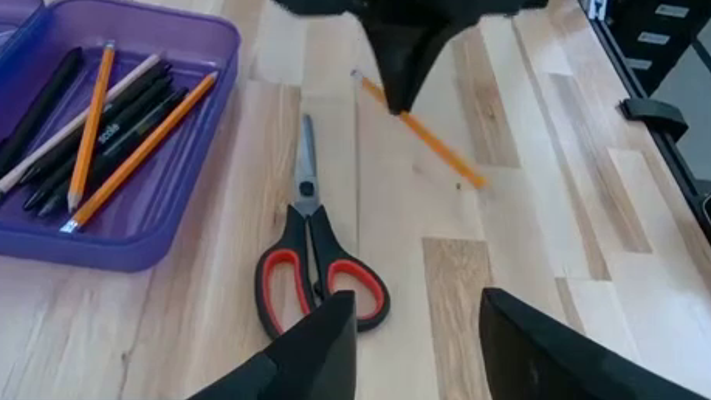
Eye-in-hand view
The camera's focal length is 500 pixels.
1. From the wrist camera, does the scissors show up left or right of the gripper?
Left.
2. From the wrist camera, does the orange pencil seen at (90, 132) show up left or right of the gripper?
Left.
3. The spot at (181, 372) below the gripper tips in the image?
Yes.
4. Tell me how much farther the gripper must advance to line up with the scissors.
0.214 m.
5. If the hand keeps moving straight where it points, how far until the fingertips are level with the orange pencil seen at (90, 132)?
0.223 m.
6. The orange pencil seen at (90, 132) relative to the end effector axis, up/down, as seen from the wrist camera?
Up by 0.002 m.
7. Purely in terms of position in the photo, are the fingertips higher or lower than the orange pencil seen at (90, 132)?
Lower.
